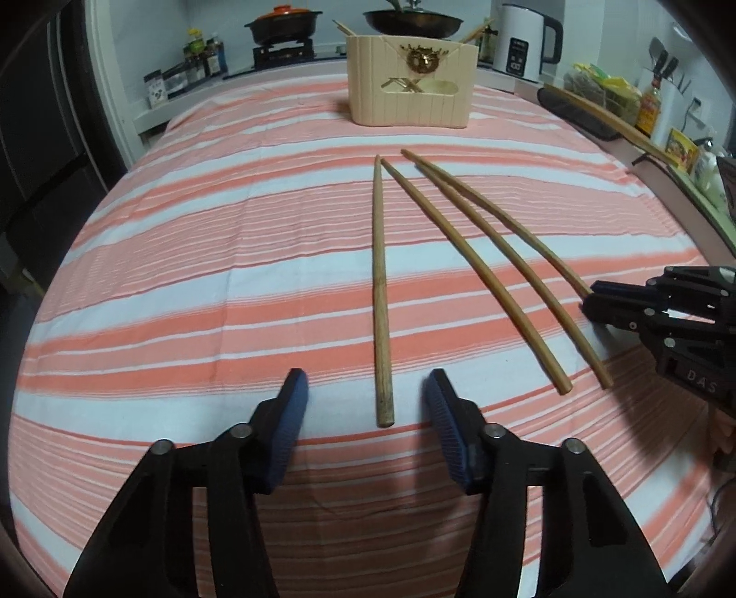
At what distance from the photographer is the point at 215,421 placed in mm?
111

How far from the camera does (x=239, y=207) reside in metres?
0.207

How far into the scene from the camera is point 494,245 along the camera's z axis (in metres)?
0.174

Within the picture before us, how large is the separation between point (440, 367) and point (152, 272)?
207 mm

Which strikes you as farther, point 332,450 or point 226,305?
point 226,305

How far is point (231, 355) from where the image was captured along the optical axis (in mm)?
131

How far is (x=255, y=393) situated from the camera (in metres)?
0.120

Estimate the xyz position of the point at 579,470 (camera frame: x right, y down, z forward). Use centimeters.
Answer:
(5.8, 4.5, 5.0)

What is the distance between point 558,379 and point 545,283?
0.217 ft

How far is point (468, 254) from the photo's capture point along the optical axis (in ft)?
0.548

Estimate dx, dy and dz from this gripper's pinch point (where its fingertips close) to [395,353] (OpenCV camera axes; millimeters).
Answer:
(14, -11, 2)

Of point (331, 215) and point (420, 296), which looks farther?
point (331, 215)

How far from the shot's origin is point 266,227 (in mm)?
188

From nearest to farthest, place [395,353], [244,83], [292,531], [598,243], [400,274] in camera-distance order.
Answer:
[292,531] → [395,353] → [400,274] → [598,243] → [244,83]

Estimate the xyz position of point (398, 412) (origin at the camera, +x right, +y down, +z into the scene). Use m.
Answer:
(0.014, 0.047, 0.115)

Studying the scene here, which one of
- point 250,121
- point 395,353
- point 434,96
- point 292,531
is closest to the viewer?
point 292,531

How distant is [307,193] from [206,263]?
95mm

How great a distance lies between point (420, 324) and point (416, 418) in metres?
0.048

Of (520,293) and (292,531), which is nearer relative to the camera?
(292,531)

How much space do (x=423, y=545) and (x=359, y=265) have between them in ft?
0.484

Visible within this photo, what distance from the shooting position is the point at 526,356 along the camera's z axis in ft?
0.419

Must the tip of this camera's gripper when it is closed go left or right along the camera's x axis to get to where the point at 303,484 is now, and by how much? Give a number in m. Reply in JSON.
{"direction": "left", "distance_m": 0.025}

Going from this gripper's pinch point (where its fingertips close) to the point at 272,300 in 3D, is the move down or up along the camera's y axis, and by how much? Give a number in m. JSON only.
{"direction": "up", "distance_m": 0.037}

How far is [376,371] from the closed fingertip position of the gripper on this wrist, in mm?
9

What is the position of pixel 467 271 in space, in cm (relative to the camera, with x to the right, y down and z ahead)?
(6.1, -1.9, 16.1)

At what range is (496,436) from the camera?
0.234ft
